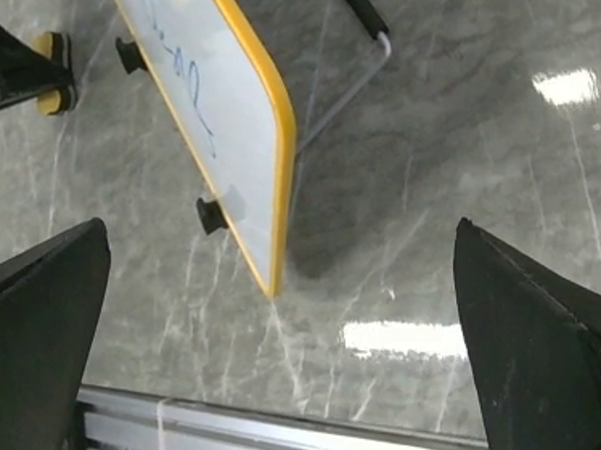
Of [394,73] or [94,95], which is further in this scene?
[94,95]

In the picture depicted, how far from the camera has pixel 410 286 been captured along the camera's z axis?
34.8cm

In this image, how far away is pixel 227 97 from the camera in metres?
0.26

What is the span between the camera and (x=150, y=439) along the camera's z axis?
0.50 metres

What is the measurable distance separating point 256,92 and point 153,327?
0.32 m

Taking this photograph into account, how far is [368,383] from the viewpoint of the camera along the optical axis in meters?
0.37

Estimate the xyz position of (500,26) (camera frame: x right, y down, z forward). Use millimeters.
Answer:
(99, -98, 304)

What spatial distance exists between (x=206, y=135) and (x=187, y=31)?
0.255 feet

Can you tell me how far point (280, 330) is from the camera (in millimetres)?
411

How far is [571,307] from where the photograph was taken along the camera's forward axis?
0.10m

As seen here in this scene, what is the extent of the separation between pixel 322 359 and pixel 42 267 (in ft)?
0.96

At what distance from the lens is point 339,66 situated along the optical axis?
36.7 centimetres

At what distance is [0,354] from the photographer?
0.328ft

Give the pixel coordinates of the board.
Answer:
(159,2)

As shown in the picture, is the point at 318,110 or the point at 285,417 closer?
the point at 318,110

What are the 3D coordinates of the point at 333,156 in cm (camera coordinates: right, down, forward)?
(2.0, -4.1, 37.4)

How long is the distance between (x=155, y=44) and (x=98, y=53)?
17.1 centimetres

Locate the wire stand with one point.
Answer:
(359, 0)

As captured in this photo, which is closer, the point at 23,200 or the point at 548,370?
the point at 548,370
